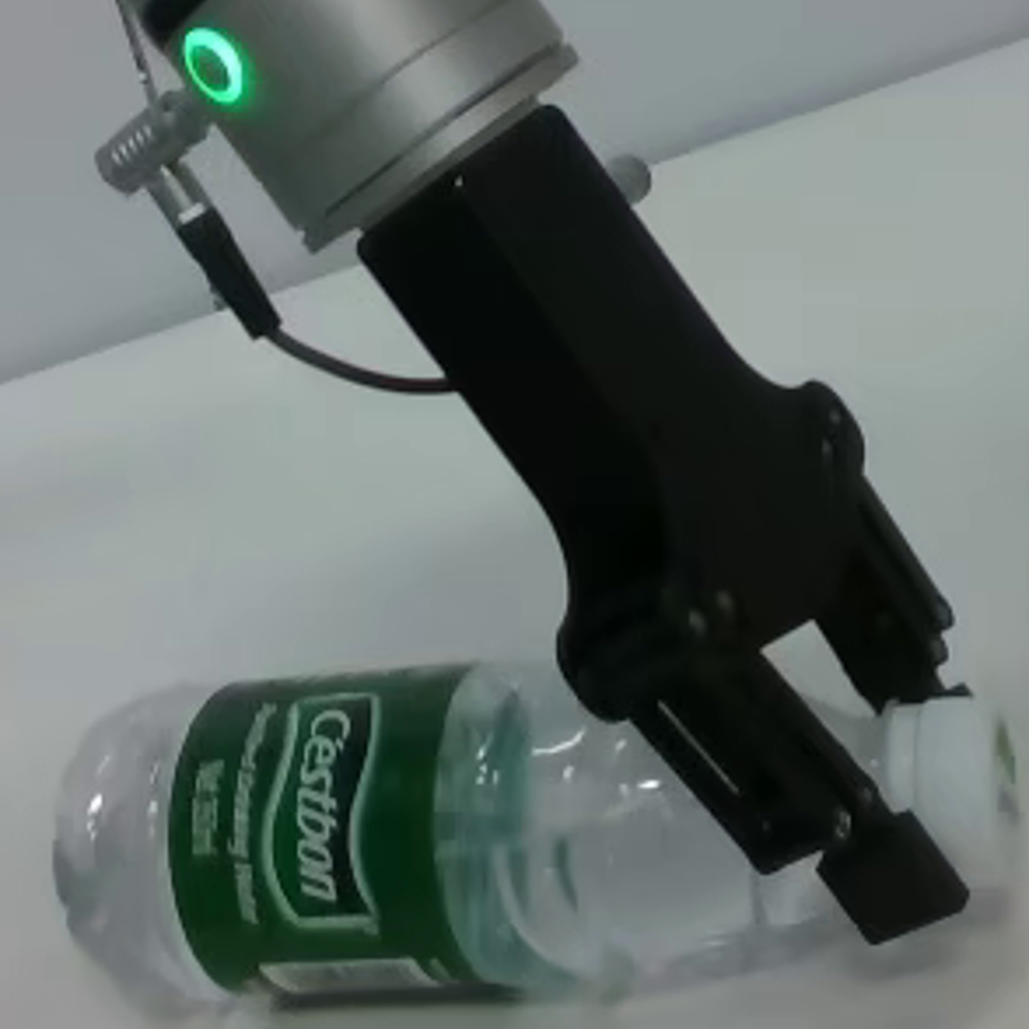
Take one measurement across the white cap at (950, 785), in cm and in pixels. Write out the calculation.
Real size ≈ 2.9 cm
Edges: (950, 698), (950, 859)
Size in pixels = 859 - 698 = 161 px
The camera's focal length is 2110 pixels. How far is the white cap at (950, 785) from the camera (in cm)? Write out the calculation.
Distance = focal length * real size / size in pixels = 2110 * 2.9 / 161 = 38.0 cm
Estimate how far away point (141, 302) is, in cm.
86.1
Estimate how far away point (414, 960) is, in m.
0.381
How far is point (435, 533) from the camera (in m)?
0.610
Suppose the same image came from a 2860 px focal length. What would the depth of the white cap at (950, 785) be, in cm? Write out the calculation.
Distance = focal length * real size / size in pixels = 2860 * 2.9 / 161 = 51.5 cm
